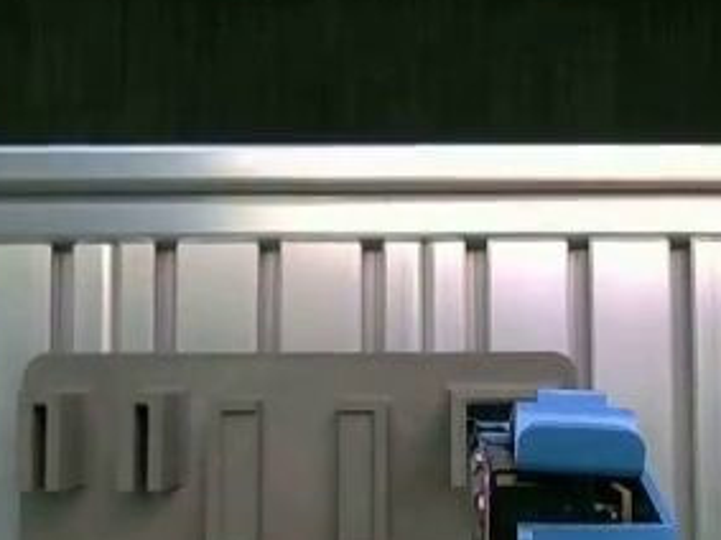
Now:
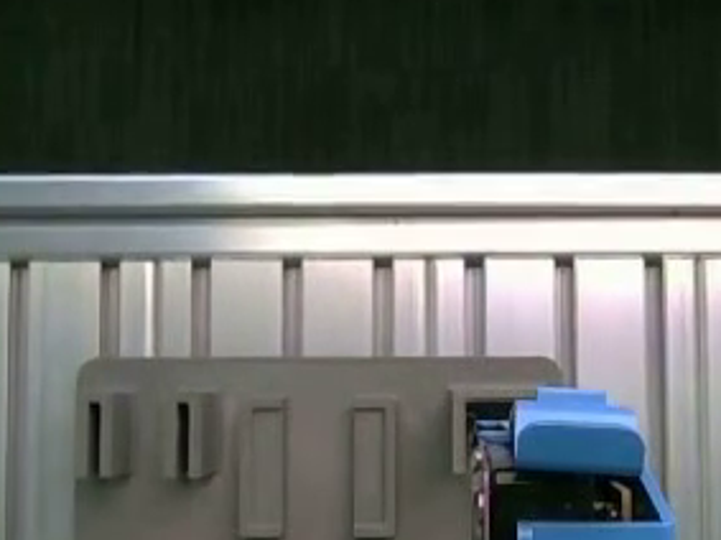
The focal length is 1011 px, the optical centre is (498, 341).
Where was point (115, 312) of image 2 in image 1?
[69, 301]
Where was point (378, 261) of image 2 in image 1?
[367, 243]
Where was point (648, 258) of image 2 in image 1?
[674, 240]
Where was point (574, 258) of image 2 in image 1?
[590, 240]
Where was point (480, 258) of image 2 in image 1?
[482, 240]
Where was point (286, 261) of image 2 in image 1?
[262, 243]
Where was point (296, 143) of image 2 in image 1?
[289, 133]
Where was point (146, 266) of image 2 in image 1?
[103, 249]
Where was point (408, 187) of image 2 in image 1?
[402, 159]
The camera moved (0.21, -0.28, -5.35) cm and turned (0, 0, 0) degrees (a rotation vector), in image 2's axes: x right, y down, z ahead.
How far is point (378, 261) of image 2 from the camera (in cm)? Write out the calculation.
Same point in image 1: (367, 243)
Lens distortion: small
With the camera's turn undone = (367, 243) rotated by (0, 0, 0) degrees = (367, 243)
Disparity in y = 243 - 261 = -18 px
Pixels from centre = 243 - 341 = -98 px
Depth = (focal length * move down - pixels from centre * move ahead) / disparity = (1011 * (-0.28) - (-98) * (-5.35)) / (-18) = (-283.08 - 524.3) / (-18) = -807.38 / (-18) = 44.9 cm
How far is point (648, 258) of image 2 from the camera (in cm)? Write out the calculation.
Same point in image 1: (674, 240)
Lens distortion: small
With the camera's turn undone = (674, 240) rotated by (0, 0, 0) degrees = (674, 240)
Disparity in x = 674 - 648 = 26 px
Pixels from centre = 674 - 498 = 176 px
Depth = (focal length * move right - pixels from centre * move ahead) / disparity = (1011 * 0.21 - 176 * (-5.35)) / 26 = (212.31 - (-941.6)) / 26 = 1153.91 / 26 = 44.4 cm
